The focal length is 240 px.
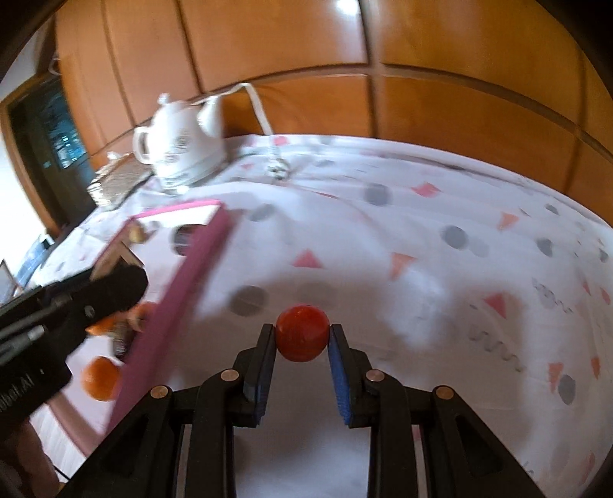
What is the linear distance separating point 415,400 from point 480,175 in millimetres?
371

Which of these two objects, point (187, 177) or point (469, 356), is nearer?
point (469, 356)

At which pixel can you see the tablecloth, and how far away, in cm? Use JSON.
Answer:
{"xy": [422, 237], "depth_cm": 21.4}

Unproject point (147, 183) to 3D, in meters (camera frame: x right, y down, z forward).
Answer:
(-0.404, -0.220, 0.493)

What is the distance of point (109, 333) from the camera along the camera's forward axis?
0.18m

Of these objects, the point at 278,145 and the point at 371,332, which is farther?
the point at 278,145

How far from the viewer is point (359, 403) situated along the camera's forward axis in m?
0.07

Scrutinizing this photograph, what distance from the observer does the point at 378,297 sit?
177 millimetres

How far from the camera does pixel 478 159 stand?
27.4cm

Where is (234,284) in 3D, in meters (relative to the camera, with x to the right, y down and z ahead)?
(-0.059, 0.015, 0.201)

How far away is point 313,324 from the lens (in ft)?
0.37

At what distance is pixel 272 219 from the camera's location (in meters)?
0.25

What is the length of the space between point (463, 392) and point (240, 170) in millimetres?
423

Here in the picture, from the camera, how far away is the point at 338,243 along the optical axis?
8.69 inches

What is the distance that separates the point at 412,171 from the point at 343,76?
7.56 inches

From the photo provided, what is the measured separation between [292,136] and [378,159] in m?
0.16

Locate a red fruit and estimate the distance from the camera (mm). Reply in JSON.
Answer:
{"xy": [303, 332], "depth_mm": 111}

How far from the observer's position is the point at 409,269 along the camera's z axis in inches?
7.45

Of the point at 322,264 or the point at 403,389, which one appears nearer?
the point at 403,389
